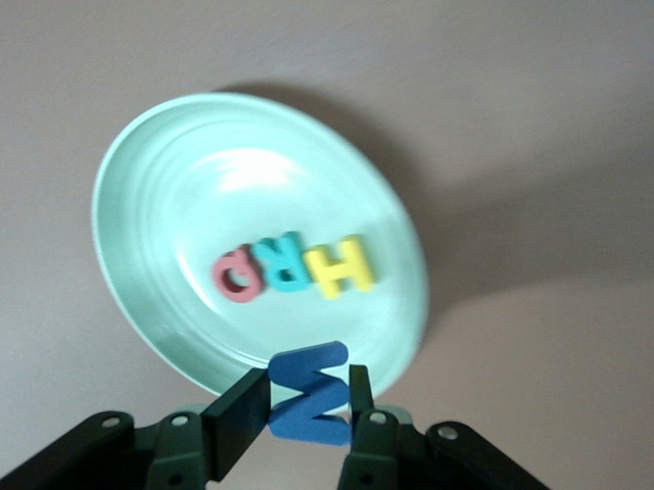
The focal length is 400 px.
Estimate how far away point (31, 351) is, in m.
0.363
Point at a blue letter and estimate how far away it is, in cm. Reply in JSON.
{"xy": [311, 385], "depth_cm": 14.5}
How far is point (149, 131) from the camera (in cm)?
20.5
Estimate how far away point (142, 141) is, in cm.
21.1
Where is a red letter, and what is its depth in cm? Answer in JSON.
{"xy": [239, 276], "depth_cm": 24.6}
